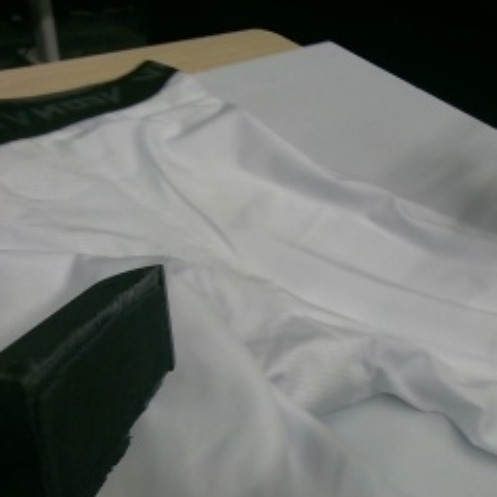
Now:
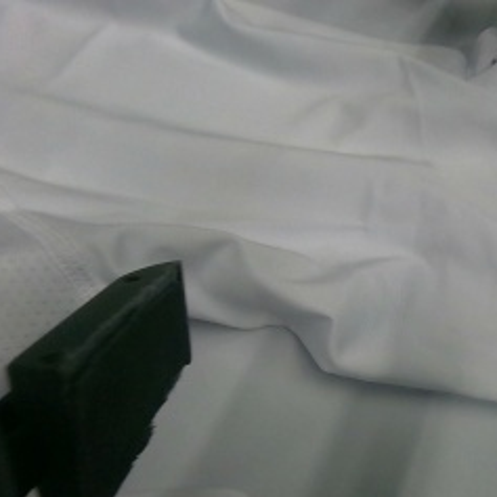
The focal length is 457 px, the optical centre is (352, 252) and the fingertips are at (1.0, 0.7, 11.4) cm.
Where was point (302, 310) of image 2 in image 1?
[467, 402]
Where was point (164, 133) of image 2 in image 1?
[367, 280]
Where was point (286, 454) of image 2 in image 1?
[450, 493]
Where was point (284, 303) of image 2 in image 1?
[456, 396]
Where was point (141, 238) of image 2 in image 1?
[381, 343]
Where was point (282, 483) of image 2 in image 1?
out of view
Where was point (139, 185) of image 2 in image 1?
[357, 311]
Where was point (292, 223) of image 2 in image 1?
[447, 348]
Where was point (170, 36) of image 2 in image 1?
[365, 219]
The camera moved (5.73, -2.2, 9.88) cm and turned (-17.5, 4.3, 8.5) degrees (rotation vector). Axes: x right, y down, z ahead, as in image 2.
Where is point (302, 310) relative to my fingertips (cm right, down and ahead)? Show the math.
Same point in image 1: (467, 402)
Lens distortion: small
Corrected for the turn = (467, 402) rotated by (17.5, -4.3, -8.5) degrees = (436, 242)
Disparity in x = 436 - 302 = 134 px
Pixels from centre = 436 - 352 = 84 px
Depth = (focal length × move right - pixels from centre × move ahead) / disparity = (457 × 5.73 - 84 × 9.88) / 134 = (2618.61 - 829.92) / 134 = 1788.69 / 134 = 13.3 cm
Right of the camera = (x - centre x) × depth / focal length = (302 - 352) × 13.3 / 457 = -1.5 cm
Down from the camera = (y - centre y) × depth / focal length = (310 - 252) × 13.3 / 457 = 1.7 cm
Offset = (right, down, depth) - fingertips = (-1.5, 1.7, 13.3) - (1.0, 0.7, 11.4) = (-2.5, 1.0, 1.9) cm
Is that point where the fingertips would close? no
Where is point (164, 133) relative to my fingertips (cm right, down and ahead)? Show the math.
Same point in image 1: (367, 280)
Lens distortion: small
Corrected for the turn = (367, 280) rotated by (17.5, -4.3, -8.5) degrees = (326, 139)
Disparity in x = 326 - 164 = 162 px
Pixels from centre = 326 - 352 = -26 px
Depth = (focal length × move right - pixels from centre × move ahead) / disparity = (457 × 5.73 - (-26) × 9.88) / 162 = (2618.61 - (-256.88)) / 162 = 2875.49 / 162 = 17.7 cm
Right of the camera = (x - centre x) × depth / focal length = (164 - 352) × 17.7 / 457 = -7.3 cm
Down from the camera = (y - centre y) × depth / focal length = (133 - 252) × 17.7 / 457 = -4.6 cm
Offset = (right, down, depth) - fingertips = (-7.3, -4.6, 17.7) - (1.0, 0.7, 11.4) = (-8.3, -5.3, 6.3) cm
Is that point where the fingertips would close? no
